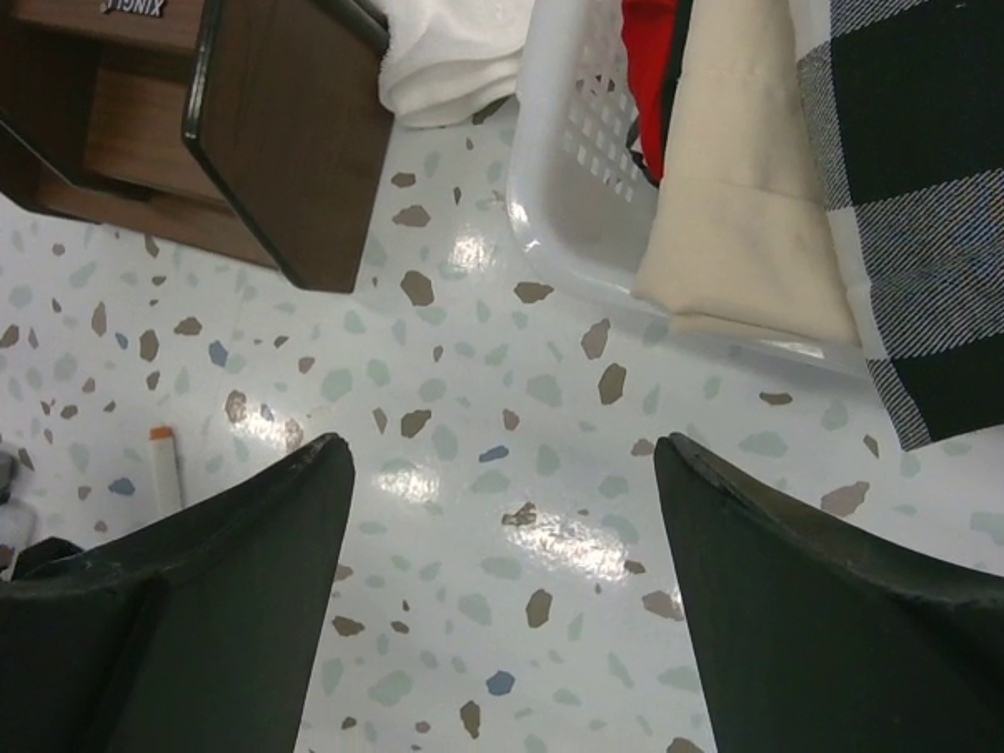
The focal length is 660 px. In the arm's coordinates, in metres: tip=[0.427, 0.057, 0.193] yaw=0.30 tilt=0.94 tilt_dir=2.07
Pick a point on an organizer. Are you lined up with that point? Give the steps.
Organizer: pixel (149, 104)
Spot straight below the gripper: (601, 412)
Gap right in the picture ≈ -0.185 m
Gap up in the picture ≈ 0.135 m
Picture right, in the arm's axes = (cos(yaw), sin(yaw)) = (cos(0.30), sin(0.30)) = (0.955, 0.296)
Picture up, in the arm's axes = (-sin(yaw), cos(yaw)) = (-0.296, 0.955)
Move = gap right × picture right + gap up × picture up = -0.185 × (0.955, 0.296) + 0.135 × (-0.296, 0.955) = (-0.217, 0.074) m
Goal = tip + move = (0.427, 0.057) + (-0.217, 0.074) = (0.210, 0.131) m
Distance to move = √((-0.217)² + 0.074²) = 0.229 m
Lined up (within 0.02 m)? 0.229 ≥ 0.02, so no
